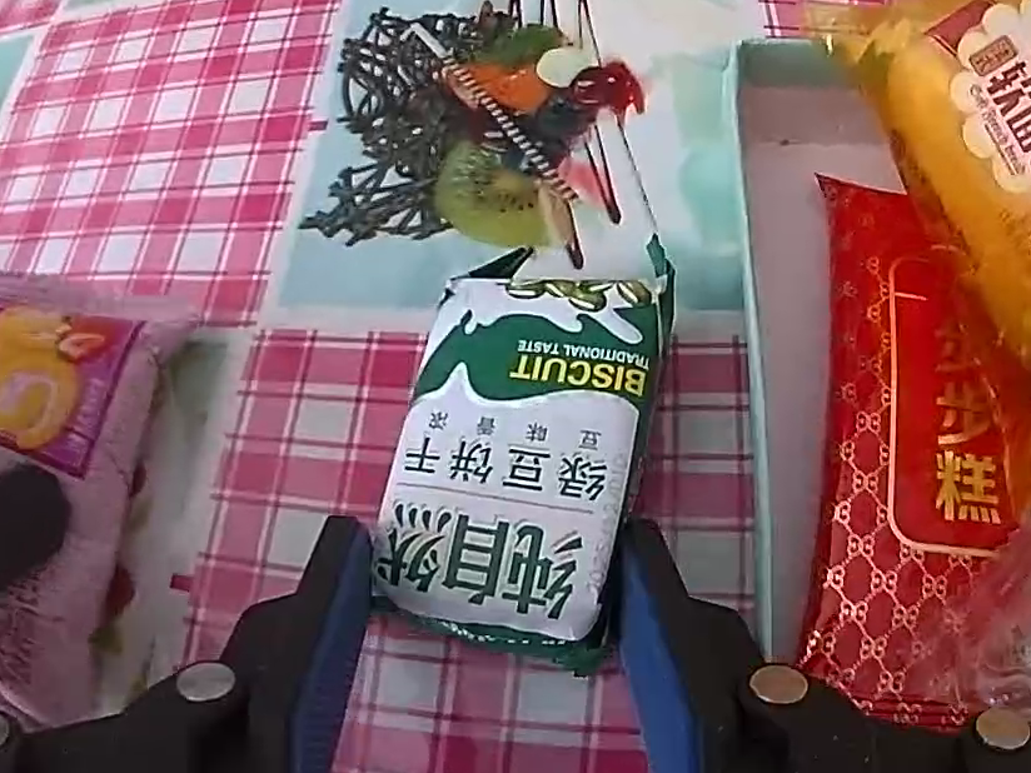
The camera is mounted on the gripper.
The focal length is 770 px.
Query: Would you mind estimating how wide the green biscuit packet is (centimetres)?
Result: 4.0 centimeters
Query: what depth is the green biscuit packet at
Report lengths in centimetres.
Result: 12.6 centimeters
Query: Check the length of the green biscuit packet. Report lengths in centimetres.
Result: 6.2 centimeters
